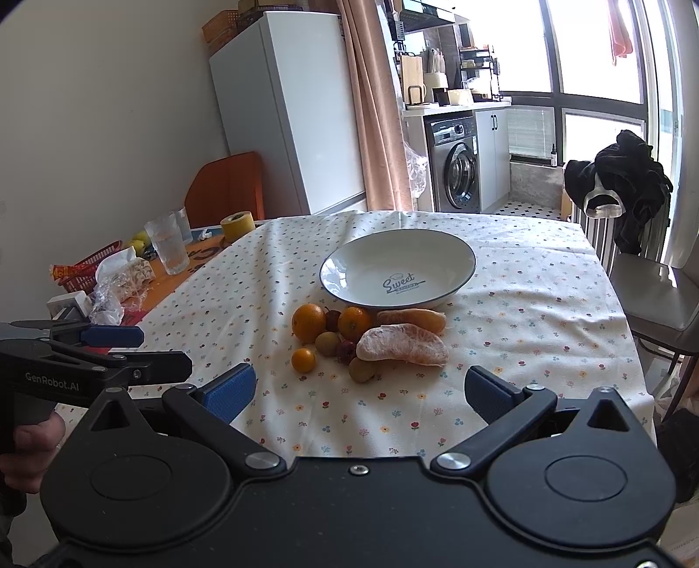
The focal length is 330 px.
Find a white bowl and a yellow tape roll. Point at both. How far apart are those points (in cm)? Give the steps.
White bowl: pixel (396, 269), depth ≈ 47.2 cm
Yellow tape roll: pixel (236, 225), depth ≈ 71.6 cm
Gap across the image ≈ 36.1 cm
Depth gap = 71.6 - 47.2 = 24.4 cm
Distance = √(gap across the image² + depth gap²) = √(36.1² + 24.4²) = 43.6 cm
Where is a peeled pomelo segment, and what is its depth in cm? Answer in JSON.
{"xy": [404, 342], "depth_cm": 31.0}
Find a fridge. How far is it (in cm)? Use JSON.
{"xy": [282, 85], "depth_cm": 99.3}
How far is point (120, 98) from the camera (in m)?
0.955
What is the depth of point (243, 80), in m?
1.090
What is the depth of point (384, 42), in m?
1.142
